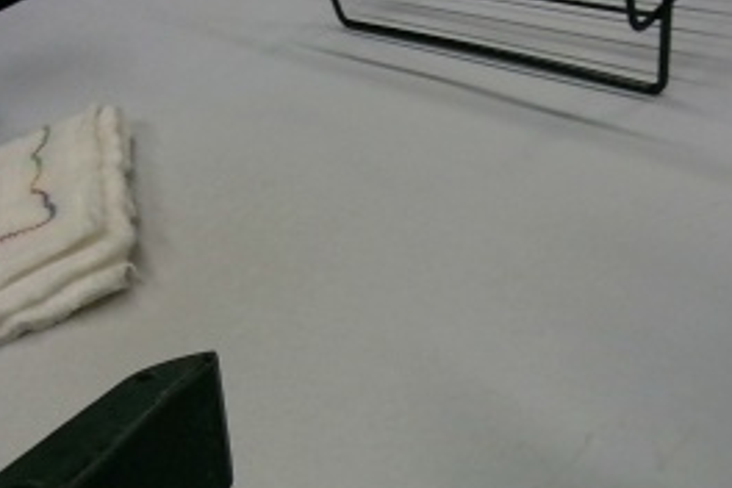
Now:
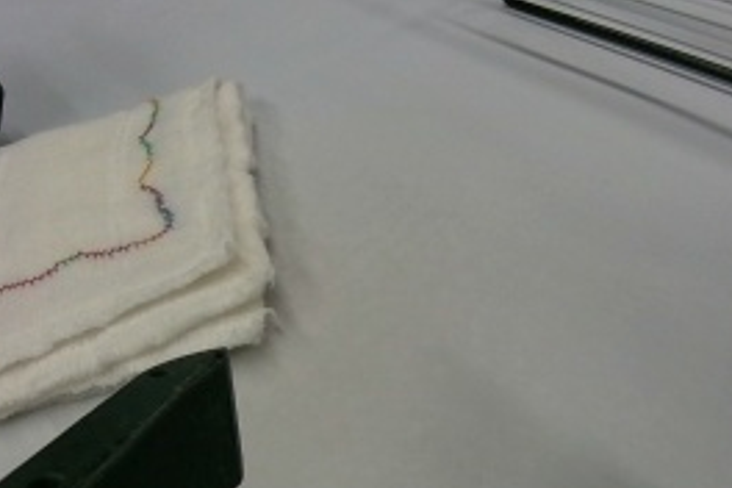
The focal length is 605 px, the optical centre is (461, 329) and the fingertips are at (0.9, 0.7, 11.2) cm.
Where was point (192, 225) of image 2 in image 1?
[70, 212]
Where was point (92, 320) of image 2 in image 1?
out of view
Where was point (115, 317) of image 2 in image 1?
[2, 283]
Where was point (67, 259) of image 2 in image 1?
out of view
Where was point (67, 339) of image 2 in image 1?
out of view
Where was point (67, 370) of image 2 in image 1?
out of view
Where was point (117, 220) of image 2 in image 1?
[9, 215]
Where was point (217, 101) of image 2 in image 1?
[98, 121]
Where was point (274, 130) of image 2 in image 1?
[150, 142]
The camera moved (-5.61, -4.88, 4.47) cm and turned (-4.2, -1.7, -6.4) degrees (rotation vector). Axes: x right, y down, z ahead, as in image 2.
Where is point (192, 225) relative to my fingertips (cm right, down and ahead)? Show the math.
Same point in image 1: (70, 212)
Lens distortion: small
Corrected for the turn = (70, 212) rotated by (4.2, 1.7, 6.4) degrees = (105, 126)
Parallax in y = 126 - 225 = -99 px
Pixels from centre = 126 - 329 = -203 px
Depth = (focal length * move down - pixels from centre * move ahead) / parallax = (605 * (-4.88) - (-203) * 4.47) / (-99) = (-2952.4 - (-907.41)) / (-99) = -2044.99 / (-99) = 20.7 cm
Right of the camera = (x - centre x) * depth / focal length = (192 - 461) * 20.7 / 605 = -9.2 cm
Down from the camera = (y - centre y) * depth / focal length = (225 - 329) * 20.7 / 605 = -3.6 cm
From the fingertips = (right, down, depth) - fingertips = (-9.2, -3.6, 20.7) - (0.9, 0.7, 11.2) = (-10.1, -4.3, 9.5) cm
Between the fingers? no
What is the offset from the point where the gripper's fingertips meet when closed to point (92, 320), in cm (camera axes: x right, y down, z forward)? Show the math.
Same point in image 1: out of view, so can't triangulate
Depth by eye: about 18.1 cm
Right of the camera = (x - centre x) * depth / focal length = (92 - 461) * 18.1 / 605 = -11.0 cm
Down from the camera = (y - centre y) * depth / focal length = (320 - 329) * 18.1 / 605 = -0.3 cm
From the fingertips = (right, down, depth) - fingertips = (-11.0, -0.3, 18.1) - (0.9, 0.7, 11.2) = (-11.9, -1.0, 6.9) cm
Between the fingers? no
